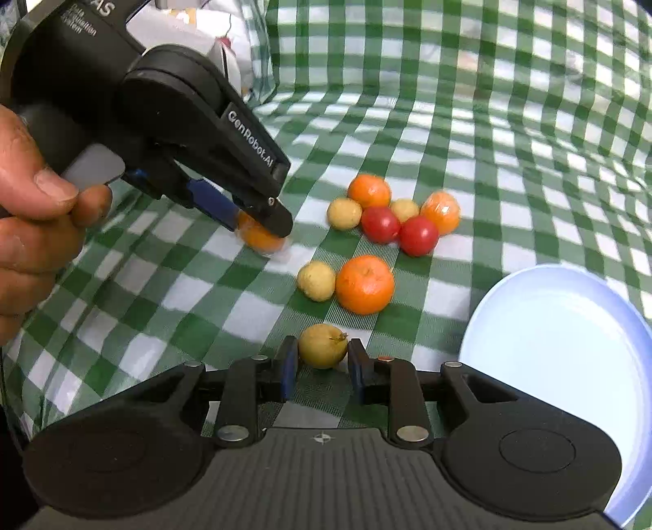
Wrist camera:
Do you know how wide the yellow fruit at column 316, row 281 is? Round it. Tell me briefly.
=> Around 3 centimetres across.
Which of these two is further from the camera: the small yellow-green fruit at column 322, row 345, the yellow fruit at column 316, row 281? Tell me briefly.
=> My answer is the yellow fruit.
